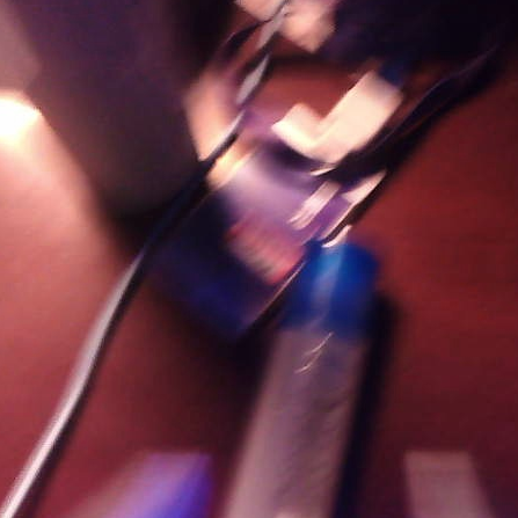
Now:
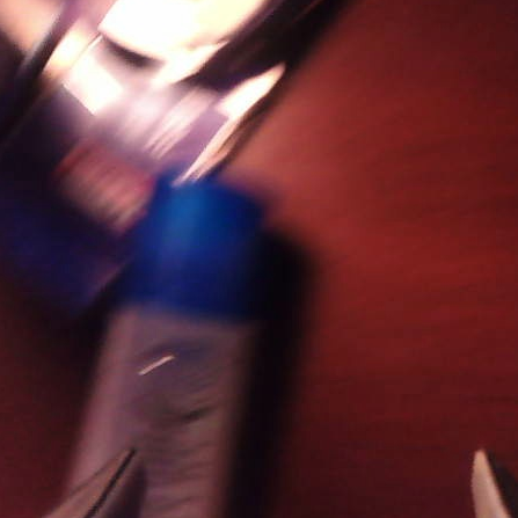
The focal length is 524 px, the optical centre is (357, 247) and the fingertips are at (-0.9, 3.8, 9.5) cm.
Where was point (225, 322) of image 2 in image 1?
[351, 343]
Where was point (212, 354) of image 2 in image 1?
[343, 364]
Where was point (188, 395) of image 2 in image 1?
[328, 391]
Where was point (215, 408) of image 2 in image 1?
[343, 403]
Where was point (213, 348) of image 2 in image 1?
[343, 360]
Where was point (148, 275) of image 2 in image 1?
[306, 306]
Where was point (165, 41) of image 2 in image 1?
[310, 146]
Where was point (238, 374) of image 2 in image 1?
[356, 382]
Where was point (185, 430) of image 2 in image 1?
[326, 417]
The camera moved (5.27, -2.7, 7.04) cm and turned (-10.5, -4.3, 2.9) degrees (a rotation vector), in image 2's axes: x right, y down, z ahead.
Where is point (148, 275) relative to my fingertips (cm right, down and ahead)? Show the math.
Same point in image 1: (306, 306)
Lens distortion: small
With the camera's turn undone = (306, 306) rotated by (10.5, 4.3, -2.9) degrees = (346, 211)
Disparity in x = 346 - 148 = 198 px
Pixels from centre = 346 - 357 = -11 px
Depth = (focal length * move right - pixels from centre * move ahead) / disparity = (524 * 5.27 - (-11) * 7.04) / 198 = (2761.48 - (-77.44)) / 198 = 2838.92 / 198 = 14.3 cm
Right of the camera = (x - centre x) * depth / focal length = (148 - 357) * 14.3 / 524 = -5.7 cm
Down from the camera = (y - centre y) * depth / focal length = (275 - 247) * 14.3 / 524 = 0.8 cm
Offset = (right, down, depth) - fingertips = (-5.7, 0.8, 14.3) - (-0.9, 3.8, 9.5) = (-4.8, -3.0, 4.8) cm
Would closing now pinch that exact spot? no
